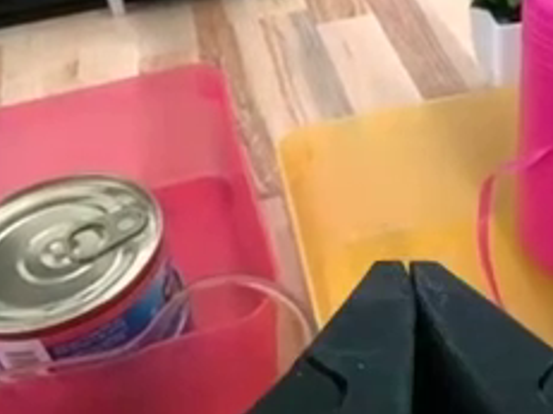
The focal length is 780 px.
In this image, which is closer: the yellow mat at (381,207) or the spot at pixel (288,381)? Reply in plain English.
the spot at pixel (288,381)
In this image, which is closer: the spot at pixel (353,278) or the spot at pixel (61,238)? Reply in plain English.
the spot at pixel (61,238)
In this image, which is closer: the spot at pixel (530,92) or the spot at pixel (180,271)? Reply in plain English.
the spot at pixel (530,92)
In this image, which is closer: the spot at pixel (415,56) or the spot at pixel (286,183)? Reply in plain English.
the spot at pixel (286,183)
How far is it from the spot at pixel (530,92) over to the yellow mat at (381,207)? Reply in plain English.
Approximately 10.0 cm.
